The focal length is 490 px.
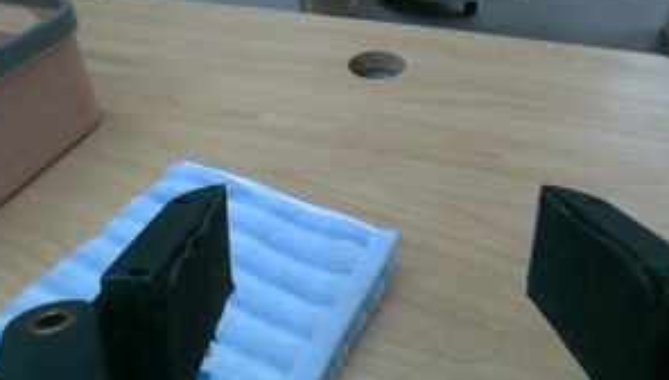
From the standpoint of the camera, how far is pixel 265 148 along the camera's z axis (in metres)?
0.342

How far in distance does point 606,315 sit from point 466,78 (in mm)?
350

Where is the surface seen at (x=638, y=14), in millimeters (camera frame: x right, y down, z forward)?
(1102, -636, 1754)

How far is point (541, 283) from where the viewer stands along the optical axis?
95 mm

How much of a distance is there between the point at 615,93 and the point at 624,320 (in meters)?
0.363

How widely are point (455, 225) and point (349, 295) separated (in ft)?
0.289

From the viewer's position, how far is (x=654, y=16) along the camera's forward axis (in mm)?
1739

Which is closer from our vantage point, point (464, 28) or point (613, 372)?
point (613, 372)

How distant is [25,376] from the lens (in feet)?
0.178

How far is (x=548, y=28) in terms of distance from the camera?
5.588ft

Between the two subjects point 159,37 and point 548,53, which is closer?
point 548,53

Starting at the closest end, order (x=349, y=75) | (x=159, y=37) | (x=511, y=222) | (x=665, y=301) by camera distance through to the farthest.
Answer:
(x=665, y=301) → (x=511, y=222) → (x=349, y=75) → (x=159, y=37)

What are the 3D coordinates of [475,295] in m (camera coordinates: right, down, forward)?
(0.071, 0.053, 0.246)

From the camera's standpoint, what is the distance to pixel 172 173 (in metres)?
0.296

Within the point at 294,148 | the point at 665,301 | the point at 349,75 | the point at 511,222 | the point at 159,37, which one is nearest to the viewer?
the point at 665,301

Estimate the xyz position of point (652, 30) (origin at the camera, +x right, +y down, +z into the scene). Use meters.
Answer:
(1.093, -0.549, 1.665)

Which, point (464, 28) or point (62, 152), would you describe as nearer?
point (62, 152)

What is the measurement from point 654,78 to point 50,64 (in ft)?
1.457

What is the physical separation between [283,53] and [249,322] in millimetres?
286

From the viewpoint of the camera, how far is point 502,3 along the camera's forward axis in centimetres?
186.0

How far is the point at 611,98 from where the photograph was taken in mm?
370

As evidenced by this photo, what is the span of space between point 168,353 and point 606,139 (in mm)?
343

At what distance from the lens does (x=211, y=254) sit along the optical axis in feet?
0.290
